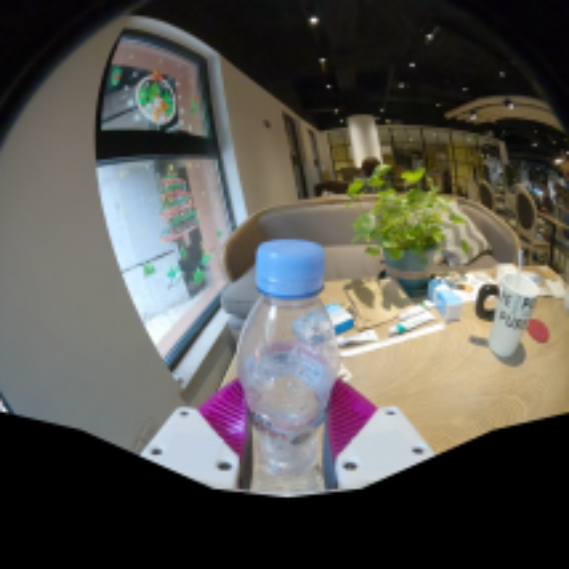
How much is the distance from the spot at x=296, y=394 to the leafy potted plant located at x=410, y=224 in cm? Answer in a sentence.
The distance of the spot at x=296, y=394 from the leafy potted plant located at x=410, y=224 is about 44.6 centimeters.

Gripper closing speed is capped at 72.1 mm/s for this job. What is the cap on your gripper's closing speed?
72.1 mm/s

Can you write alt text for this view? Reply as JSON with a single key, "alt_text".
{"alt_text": "A gripper holds a clear plastic bottle with a blue cap in front of a wooden table with a leafy potted plant and a white cup, beside a decorated window."}

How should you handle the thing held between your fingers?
Grip the plastic bottle gently and keep it upright so its thin walls don't get crushed.

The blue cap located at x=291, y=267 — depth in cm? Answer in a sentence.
The picture puts the blue cap located at x=291, y=267 at a depth of 8.9 centimeters.

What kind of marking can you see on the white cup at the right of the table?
Dark printed lettering

